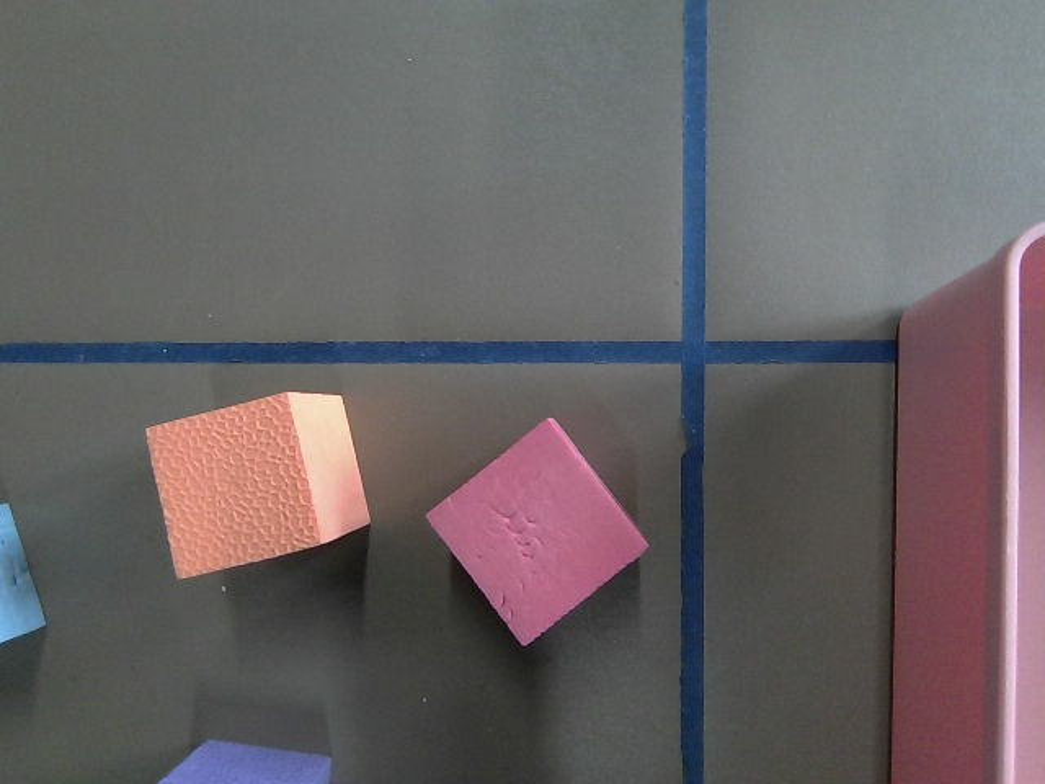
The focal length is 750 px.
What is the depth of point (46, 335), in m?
0.361
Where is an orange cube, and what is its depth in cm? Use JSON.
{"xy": [258, 481], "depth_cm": 28.9}
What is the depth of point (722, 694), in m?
0.332
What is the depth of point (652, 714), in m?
0.334
